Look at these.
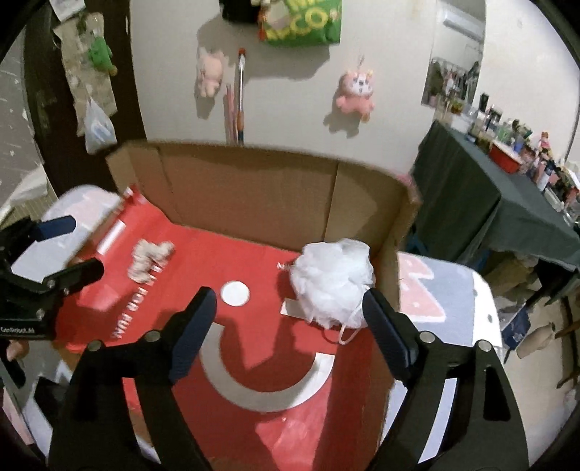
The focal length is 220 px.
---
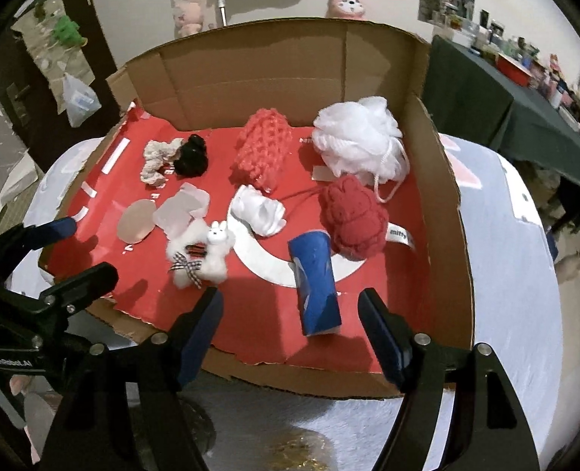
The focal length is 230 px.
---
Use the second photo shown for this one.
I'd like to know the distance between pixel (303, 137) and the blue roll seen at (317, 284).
~17.9 centimeters
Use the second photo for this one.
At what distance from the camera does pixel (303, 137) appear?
~25.6 centimeters
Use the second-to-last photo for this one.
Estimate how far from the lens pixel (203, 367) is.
~18.0 centimeters
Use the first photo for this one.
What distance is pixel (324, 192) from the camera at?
~21.4 centimeters
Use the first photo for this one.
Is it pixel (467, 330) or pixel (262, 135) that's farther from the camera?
pixel (262, 135)
